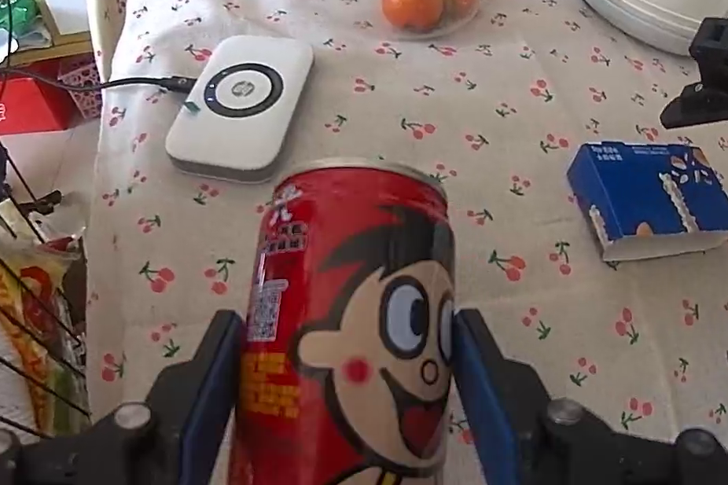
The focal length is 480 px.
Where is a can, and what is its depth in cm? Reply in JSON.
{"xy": [342, 414], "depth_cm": 8.6}
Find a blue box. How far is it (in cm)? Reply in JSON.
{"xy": [648, 198], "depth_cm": 20.0}
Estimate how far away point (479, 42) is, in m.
0.298
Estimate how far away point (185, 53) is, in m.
0.273
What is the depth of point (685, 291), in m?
0.200
